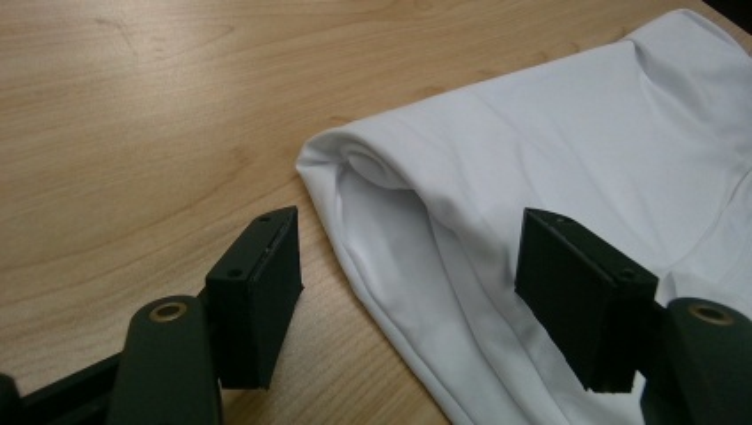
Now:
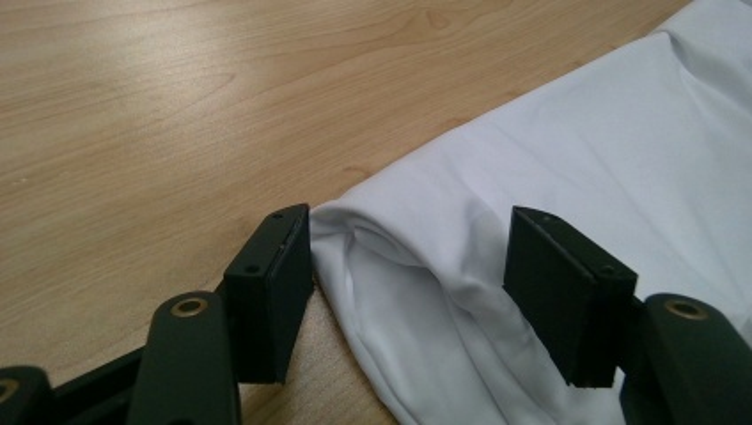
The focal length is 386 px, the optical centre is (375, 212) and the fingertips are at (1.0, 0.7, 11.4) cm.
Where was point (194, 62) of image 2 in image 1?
[196, 12]
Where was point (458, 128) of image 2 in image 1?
[443, 94]
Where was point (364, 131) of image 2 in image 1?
[350, 88]
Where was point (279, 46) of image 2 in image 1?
[276, 8]
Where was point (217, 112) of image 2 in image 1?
[216, 58]
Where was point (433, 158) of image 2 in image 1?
[422, 114]
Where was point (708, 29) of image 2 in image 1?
[669, 43]
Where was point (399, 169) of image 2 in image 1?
[391, 115]
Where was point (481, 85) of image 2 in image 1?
[456, 62]
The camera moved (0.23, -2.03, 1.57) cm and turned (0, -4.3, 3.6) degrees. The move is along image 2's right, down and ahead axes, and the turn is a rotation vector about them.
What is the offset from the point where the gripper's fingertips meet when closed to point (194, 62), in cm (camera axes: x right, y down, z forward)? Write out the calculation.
In image 1: (196, 12)
Lens distortion: small
Without the rotation = (196, 12) rotated by (0, 4.3, -3.6) degrees = (218, 29)
Disparity in y = 29 - 62 = -33 px
Pixels from centre = 29 - 212 = -183 px
Depth = (focal length * move down - pixels from centre * move ahead) / disparity = (386 * (-2.03) - (-183) * 1.57) / (-33) = (-783.58 - (-287.31)) / (-33) = -496.27 / (-33) = 15.0 cm
Right of the camera = (x - centre x) * depth / focal length = (194 - 375) * 15.0 / 386 = -7.0 cm
Down from the camera = (y - centre y) * depth / focal length = (62 - 212) * 15.0 / 386 = -5.8 cm
From the fingertips = (right, down, depth) - fingertips = (-7.0, -5.8, 15.0) - (1.0, 0.7, 11.4) = (-8.0, -6.5, 3.6) cm
Between the fingers? no
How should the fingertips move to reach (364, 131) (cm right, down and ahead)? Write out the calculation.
In image 1: (350, 88)
Lens distortion: small
Without the rotation = (350, 88) rotated by (0, 4.3, -3.6) degrees = (371, 89)
Disparity in y = 89 - 131 = -42 px
Pixels from centre = 89 - 212 = -123 px
Depth = (focal length * move down - pixels from centre * move ahead) / disparity = (386 * (-2.03) - (-123) * 1.57) / (-42) = (-783.58 - (-193.11)) / (-42) = -590.47 / (-42) = 14.1 cm
Right of the camera = (x - centre x) * depth / focal length = (364 - 375) * 14.1 / 386 = -0.4 cm
Down from the camera = (y - centre y) * depth / focal length = (131 - 212) * 14.1 / 386 = -3.0 cm
From the fingertips = (right, down, depth) - fingertips = (-0.4, -3.0, 14.1) - (1.0, 0.7, 11.4) = (-1.4, -3.7, 2.7) cm
Between the fingers? no
